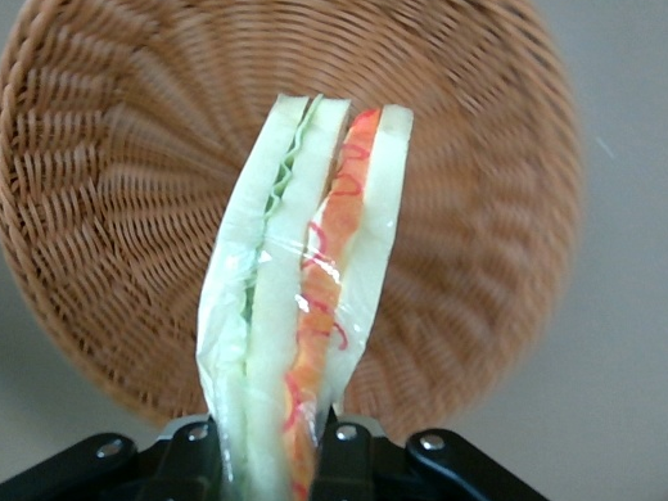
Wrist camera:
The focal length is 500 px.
Does the spot at pixel (640, 153) appear deeper in the image than the spot at pixel (497, 49)? Return a boolean.
true
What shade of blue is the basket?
The basket isn't blue; it is tan-brown.
What is the distance between the camera and the spot at pixel (329, 400), in cm?
12.4 centimetres
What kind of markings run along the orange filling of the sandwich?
Squiggly red or pink lines run along the orange filling.
Does the spot at pixel (380, 184) appear closer to the camera than the spot at pixel (226, 19) in this picture? Return a boolean.
true
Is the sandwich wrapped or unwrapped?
It is wrapped in clear plastic.
How far is the sandwich at (302, 306) from me, looking through this camera, in cm?
12.7 centimetres
